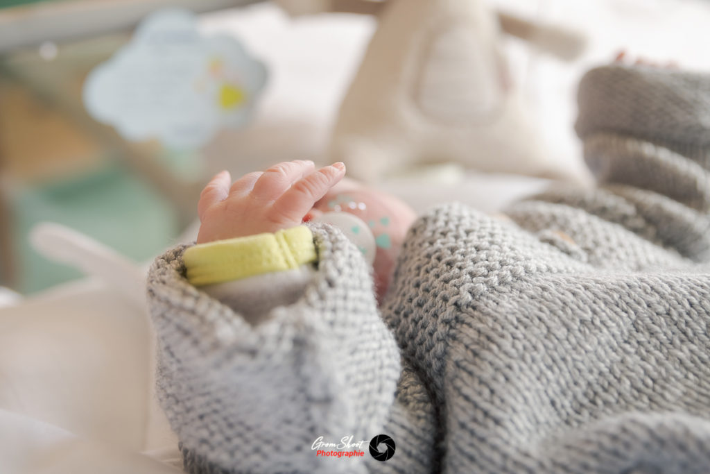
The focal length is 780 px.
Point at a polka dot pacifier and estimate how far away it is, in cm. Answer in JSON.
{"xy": [353, 232], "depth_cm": 31.4}
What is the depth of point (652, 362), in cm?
27.8
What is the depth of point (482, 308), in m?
0.28
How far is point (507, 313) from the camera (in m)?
0.28
